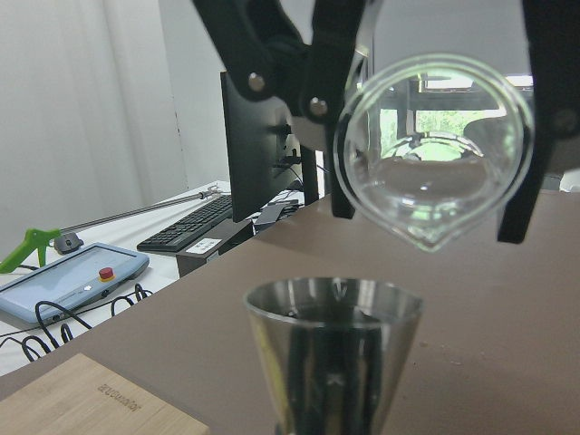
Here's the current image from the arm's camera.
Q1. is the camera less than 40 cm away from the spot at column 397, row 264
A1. no

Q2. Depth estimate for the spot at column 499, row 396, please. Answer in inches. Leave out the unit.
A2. 18.0

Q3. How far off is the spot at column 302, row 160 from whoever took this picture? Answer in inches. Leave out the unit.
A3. 43.4

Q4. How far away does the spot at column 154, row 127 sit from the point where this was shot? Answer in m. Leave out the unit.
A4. 2.373

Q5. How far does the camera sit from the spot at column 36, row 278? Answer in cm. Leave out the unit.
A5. 97.8

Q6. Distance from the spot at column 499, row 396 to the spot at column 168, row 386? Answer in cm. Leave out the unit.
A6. 38.0

